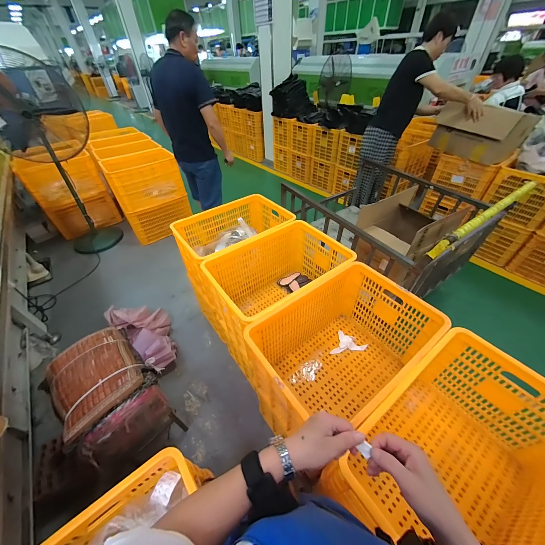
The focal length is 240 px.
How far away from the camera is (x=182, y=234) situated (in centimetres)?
136.8

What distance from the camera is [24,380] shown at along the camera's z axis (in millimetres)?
1190

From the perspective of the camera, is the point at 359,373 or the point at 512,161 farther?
the point at 512,161

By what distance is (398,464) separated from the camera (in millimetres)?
310

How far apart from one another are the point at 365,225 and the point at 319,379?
3.152 feet

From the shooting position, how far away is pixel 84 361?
0.849 m

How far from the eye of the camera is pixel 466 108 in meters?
1.751

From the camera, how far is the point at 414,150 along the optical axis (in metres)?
2.309

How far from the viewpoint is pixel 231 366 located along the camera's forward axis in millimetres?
1480

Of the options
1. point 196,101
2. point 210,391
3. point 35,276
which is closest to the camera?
point 210,391

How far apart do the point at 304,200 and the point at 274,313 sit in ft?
3.218

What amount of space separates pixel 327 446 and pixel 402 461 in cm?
10.1

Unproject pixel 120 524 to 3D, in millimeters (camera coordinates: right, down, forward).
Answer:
(-373, 619, 582)

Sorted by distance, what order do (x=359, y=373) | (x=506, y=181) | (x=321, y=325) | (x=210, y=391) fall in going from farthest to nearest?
(x=506, y=181), (x=210, y=391), (x=321, y=325), (x=359, y=373)

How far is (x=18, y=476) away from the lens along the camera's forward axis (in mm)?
910

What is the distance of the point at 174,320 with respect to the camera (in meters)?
1.767

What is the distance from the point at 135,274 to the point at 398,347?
7.212 feet

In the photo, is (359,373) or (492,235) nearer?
(359,373)

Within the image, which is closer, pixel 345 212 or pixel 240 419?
pixel 240 419

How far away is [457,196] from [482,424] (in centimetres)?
141.4

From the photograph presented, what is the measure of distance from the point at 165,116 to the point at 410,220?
6.205 feet

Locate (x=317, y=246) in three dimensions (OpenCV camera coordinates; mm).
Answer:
(240, -137, 1267)

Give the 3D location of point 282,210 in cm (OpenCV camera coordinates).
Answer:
(5.7, -36.6, 139.1)
